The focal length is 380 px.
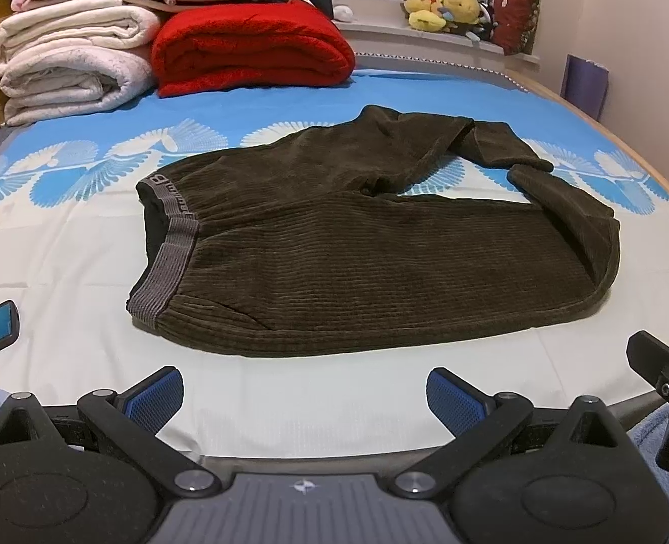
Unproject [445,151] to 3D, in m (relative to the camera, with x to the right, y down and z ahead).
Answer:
(0.235, -0.251, 0.734)

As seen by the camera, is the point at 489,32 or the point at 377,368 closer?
the point at 377,368

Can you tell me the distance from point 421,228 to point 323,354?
0.816 ft

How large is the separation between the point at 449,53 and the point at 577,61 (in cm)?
60.2

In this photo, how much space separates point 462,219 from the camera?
0.544 m

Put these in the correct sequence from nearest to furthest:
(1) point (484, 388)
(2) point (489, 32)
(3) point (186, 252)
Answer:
(1) point (484, 388) < (3) point (186, 252) < (2) point (489, 32)

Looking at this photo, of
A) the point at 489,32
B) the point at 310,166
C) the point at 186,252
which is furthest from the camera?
the point at 489,32

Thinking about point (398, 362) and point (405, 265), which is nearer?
point (398, 362)

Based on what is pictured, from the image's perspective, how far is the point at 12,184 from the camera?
22.80 inches

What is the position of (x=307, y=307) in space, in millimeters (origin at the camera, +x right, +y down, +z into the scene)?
(-29, 36, 389)

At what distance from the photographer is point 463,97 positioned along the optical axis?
3.517 ft

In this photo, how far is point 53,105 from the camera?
842 mm

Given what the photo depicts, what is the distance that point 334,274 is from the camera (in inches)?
16.92

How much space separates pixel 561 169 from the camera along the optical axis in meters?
0.752

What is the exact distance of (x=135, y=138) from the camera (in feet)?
2.355

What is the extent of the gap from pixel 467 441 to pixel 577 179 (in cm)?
88.7

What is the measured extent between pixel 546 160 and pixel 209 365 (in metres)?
0.778

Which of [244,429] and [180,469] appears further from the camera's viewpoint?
[244,429]

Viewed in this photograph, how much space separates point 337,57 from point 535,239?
76.0 cm

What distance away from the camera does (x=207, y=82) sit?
36.81 inches

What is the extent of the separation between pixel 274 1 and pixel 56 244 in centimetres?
92.8

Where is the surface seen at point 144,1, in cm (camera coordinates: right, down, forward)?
(-54.8, -81.9, 79.2)

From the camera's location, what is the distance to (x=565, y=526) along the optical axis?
4.2 cm
